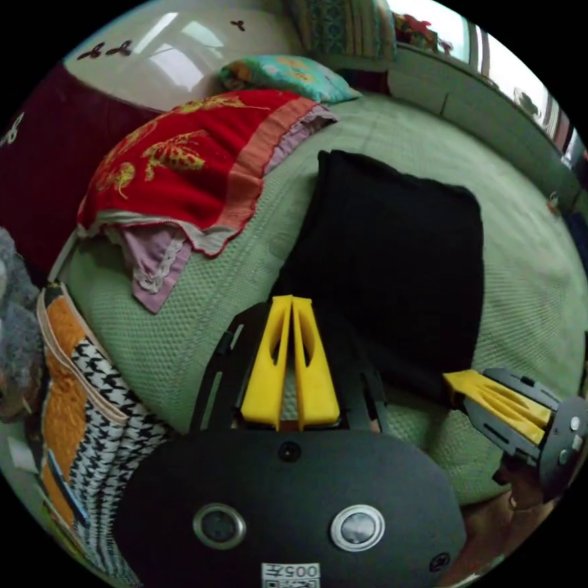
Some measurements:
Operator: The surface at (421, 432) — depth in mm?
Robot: about 168 millimeters
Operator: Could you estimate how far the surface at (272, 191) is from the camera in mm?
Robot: about 322 millimeters
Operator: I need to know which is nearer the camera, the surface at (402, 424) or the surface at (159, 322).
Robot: the surface at (402, 424)
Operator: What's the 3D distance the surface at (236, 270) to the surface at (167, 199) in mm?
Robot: about 173 millimeters
